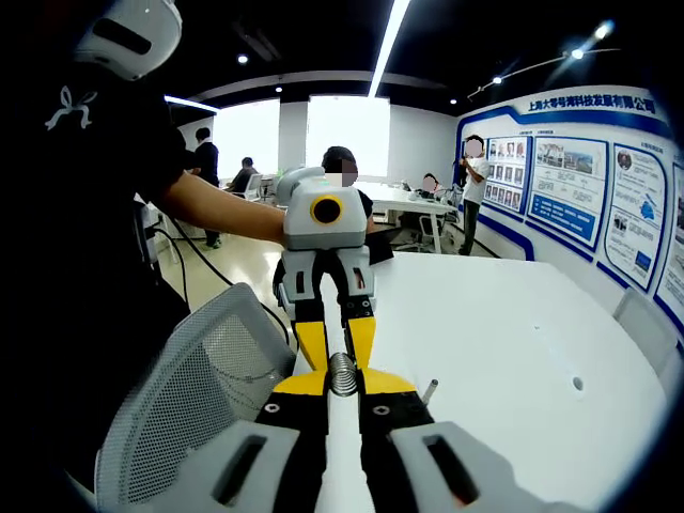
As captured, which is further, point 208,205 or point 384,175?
point 384,175

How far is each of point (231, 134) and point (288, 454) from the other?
576.6 cm

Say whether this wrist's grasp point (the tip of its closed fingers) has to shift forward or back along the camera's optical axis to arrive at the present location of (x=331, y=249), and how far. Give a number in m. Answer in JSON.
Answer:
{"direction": "forward", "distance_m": 0.093}

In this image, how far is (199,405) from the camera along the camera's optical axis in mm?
196

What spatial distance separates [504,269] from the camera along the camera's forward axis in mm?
744

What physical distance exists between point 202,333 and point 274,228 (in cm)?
17.1

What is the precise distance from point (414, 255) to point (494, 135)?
3461 millimetres

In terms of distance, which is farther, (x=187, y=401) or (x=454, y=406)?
(x=454, y=406)

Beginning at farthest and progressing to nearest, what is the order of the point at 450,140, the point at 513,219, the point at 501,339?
the point at 450,140, the point at 513,219, the point at 501,339

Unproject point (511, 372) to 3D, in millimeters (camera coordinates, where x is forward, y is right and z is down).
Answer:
(314, 323, 211)

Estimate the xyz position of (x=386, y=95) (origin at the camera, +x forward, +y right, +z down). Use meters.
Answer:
(3.736, 0.853, -3.561)

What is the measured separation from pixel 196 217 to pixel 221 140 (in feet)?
18.24

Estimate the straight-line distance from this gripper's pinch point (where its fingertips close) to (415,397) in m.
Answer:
0.06

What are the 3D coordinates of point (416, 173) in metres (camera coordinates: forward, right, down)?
(4.392, 1.504, -1.939)

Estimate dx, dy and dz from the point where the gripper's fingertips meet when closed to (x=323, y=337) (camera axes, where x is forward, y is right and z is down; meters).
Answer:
(0.032, -0.020, -0.009)

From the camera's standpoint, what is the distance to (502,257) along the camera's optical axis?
2745 millimetres

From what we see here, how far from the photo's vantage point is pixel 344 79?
118.61 inches

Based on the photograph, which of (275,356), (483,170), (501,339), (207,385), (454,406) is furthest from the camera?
(483,170)

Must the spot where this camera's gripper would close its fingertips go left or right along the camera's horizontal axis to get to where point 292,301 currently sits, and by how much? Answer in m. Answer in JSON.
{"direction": "left", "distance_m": 0.047}

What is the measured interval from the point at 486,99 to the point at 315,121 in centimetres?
341.5

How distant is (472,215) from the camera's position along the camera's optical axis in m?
2.47

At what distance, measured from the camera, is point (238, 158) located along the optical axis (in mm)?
4381

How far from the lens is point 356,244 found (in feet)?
0.71

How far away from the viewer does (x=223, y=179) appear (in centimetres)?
457.4

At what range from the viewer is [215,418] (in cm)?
20.8

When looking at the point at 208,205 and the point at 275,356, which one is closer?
the point at 208,205

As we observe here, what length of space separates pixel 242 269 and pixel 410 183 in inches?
148.77
